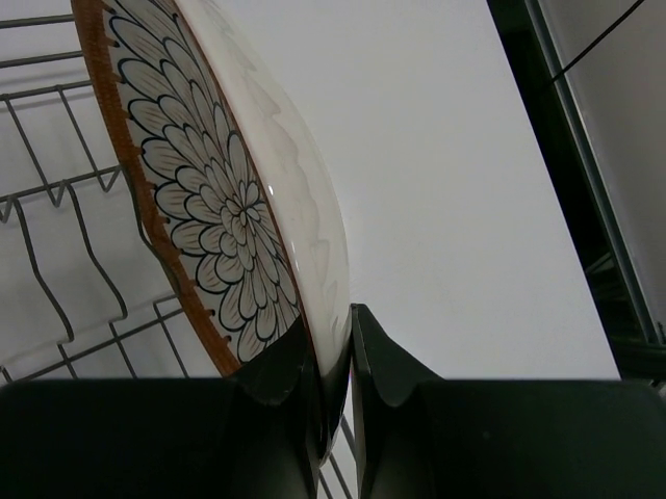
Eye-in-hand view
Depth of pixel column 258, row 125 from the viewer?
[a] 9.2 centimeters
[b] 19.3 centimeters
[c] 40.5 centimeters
[a]
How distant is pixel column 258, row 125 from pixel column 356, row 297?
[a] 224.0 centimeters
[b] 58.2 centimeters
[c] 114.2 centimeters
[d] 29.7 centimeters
[d]
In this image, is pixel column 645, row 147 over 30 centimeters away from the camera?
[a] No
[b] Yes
[b]
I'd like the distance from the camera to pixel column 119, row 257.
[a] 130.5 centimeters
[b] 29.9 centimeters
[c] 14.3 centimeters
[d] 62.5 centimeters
[b]
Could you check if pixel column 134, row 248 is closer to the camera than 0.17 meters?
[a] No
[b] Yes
[a]
